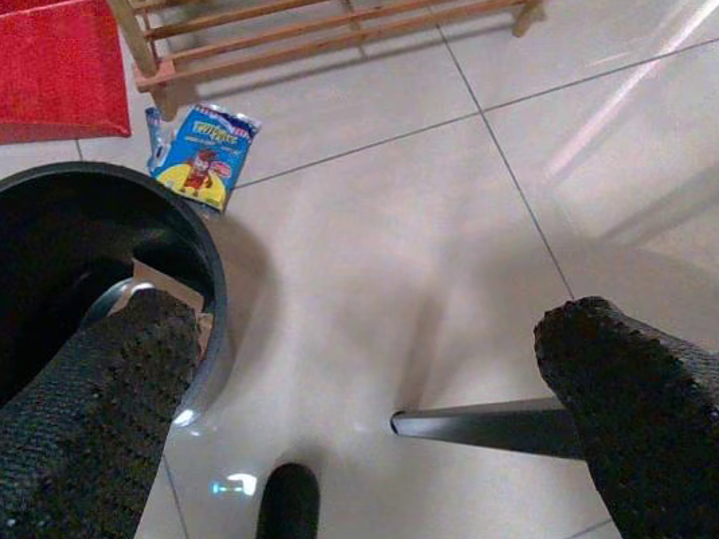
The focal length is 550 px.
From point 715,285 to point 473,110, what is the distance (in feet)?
1.366

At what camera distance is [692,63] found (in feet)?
2.811

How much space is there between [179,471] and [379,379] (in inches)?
10.58

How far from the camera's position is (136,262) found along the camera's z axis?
654mm

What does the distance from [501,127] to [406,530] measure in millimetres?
563

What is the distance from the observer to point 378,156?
0.769m

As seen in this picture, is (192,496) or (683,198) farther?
(683,198)

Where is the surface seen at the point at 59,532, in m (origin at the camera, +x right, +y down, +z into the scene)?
(-0.034, 0.030, 0.059)

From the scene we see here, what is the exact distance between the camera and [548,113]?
2.658ft

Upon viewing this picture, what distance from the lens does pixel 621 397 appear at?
82 millimetres

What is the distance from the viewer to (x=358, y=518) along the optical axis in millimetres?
647

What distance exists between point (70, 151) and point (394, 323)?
0.508 m

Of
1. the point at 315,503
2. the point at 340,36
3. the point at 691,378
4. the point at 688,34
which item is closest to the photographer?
the point at 691,378

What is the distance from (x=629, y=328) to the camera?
3.38 inches

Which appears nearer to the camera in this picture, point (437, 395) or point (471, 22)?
point (437, 395)

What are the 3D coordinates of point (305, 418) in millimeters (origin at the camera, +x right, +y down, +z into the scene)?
(-68, 186, 670)

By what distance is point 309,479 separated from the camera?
0.639 meters
